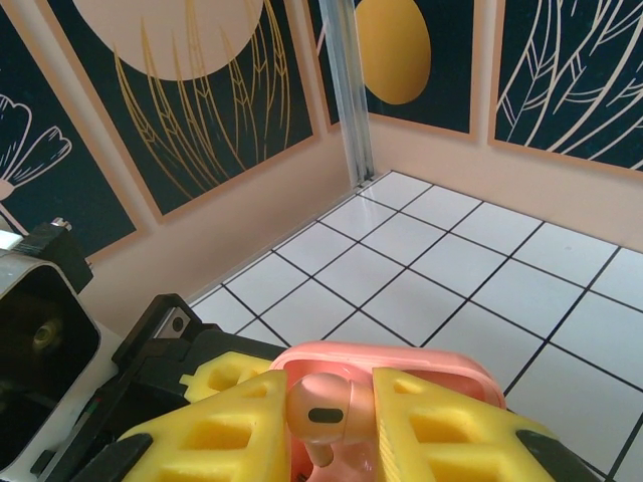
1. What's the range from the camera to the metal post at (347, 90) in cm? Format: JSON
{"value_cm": 72.7}
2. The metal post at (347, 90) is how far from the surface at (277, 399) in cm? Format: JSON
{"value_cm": 72.6}
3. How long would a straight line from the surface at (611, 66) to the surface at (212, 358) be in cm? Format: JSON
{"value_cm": 51.9}
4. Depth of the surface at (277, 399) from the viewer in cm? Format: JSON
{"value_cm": 7.5}
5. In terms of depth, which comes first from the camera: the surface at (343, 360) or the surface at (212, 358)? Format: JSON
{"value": "surface at (343, 360)"}
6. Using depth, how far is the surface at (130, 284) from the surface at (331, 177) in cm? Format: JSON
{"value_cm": 42.1}
